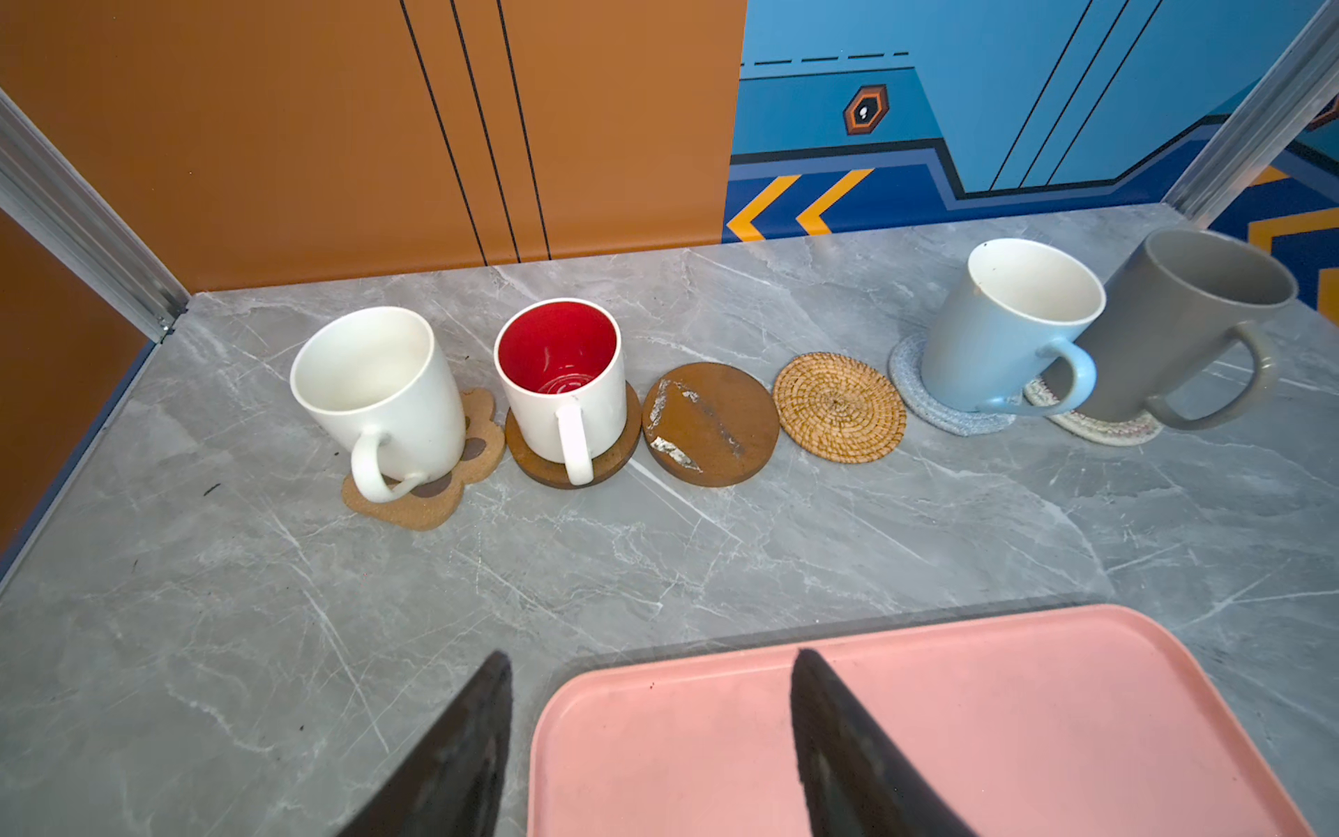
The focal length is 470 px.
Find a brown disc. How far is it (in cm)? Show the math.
Location: (708, 413)
Opposite edges: (642, 424), (779, 424)
Size in the image = 779 − 642 = 137 px
True size ≈ 10.8 cm
Distance from the camera = focal length × true size / size in the image = 470 × 10.8 / 137 = 37.1 cm
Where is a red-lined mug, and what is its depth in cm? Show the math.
Location: (560, 344)
Opposite edges: (541, 302), (595, 456)
Size in the image = √((595 − 541)² + (456 − 302)²) = 163 px
True size ≈ 10.9 cm
Distance from the camera = focal length × true size / size in the image = 470 × 10.9 / 163 = 31.4 cm
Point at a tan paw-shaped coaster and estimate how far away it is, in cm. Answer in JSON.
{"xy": [425, 507], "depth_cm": 33.9}
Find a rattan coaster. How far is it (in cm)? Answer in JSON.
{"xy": [839, 405], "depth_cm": 39.1}
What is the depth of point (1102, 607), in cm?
28.8
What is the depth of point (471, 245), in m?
0.520
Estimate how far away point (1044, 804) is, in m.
0.242
